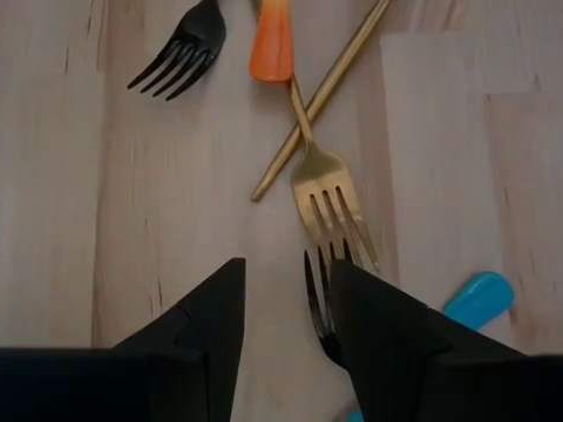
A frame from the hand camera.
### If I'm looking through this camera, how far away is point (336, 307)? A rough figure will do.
Looking through the camera, point (336, 307) is about 10 cm away.

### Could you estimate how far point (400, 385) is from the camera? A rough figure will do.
Point (400, 385) has a depth from the camera of 7 cm.

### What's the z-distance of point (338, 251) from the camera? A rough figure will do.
Looking through the camera, point (338, 251) is about 17 cm away.

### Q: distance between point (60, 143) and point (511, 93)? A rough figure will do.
The straight-line distance between point (60, 143) and point (511, 93) is 22 cm.

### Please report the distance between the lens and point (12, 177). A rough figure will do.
Relative to the camera, point (12, 177) sits at a depth of 18 cm.

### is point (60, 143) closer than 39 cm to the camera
Yes.

